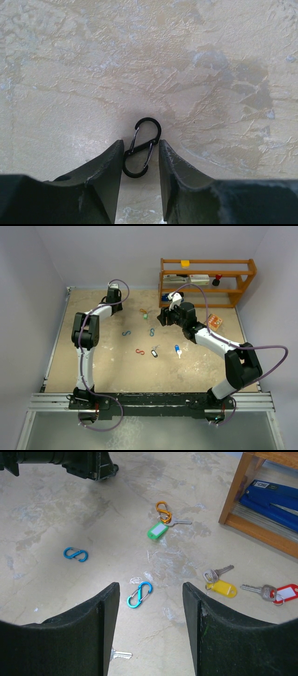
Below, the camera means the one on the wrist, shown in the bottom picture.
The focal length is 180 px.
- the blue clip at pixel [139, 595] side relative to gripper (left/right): Left
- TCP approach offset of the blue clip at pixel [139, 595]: 75 millimetres
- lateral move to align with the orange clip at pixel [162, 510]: Right by 22 millimetres
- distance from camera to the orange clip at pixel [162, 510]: 355 millimetres
